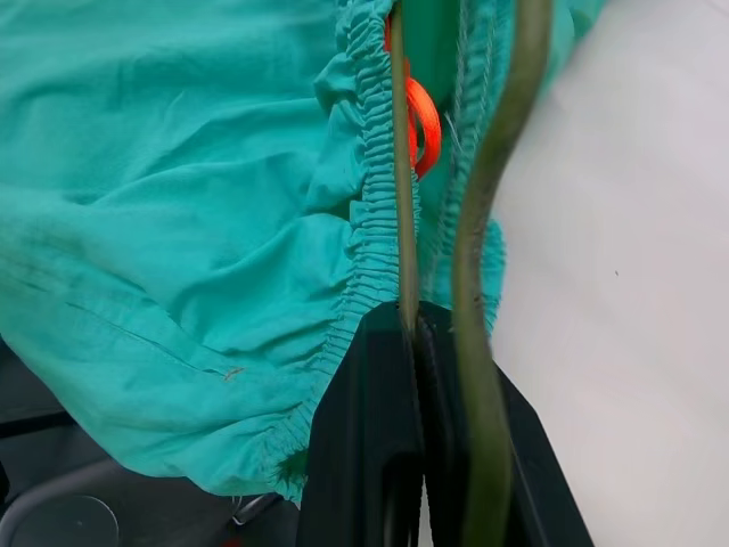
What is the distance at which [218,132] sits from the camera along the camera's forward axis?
160 mm

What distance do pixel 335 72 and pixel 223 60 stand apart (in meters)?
0.063

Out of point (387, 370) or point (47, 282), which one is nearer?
point (387, 370)

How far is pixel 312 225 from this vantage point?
130 mm

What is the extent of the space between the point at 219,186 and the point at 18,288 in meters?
0.072

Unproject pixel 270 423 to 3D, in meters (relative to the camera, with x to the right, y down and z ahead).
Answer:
(-0.021, 0.037, 0.109)

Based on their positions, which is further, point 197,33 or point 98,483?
point 98,483

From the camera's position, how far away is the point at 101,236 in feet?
0.462

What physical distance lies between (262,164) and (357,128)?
0.044 m

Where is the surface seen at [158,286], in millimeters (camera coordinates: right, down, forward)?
(-58, 4, 131)

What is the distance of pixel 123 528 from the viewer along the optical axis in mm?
293

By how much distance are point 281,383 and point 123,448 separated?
0.167ft

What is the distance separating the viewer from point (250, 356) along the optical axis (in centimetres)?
12.0

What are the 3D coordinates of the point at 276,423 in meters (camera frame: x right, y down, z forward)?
(-0.020, 0.037, 0.109)

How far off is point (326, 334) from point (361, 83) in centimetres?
6.4

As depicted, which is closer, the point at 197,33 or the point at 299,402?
the point at 299,402

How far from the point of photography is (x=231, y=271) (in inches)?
5.04

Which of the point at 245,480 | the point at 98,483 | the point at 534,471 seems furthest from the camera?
the point at 98,483

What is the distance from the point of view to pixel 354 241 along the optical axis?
0.110 meters

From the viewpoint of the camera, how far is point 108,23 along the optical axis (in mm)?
182

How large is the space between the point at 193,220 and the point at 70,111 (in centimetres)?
7.5

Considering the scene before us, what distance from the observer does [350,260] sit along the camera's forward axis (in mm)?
112

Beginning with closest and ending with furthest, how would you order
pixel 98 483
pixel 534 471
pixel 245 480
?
pixel 534 471, pixel 245 480, pixel 98 483
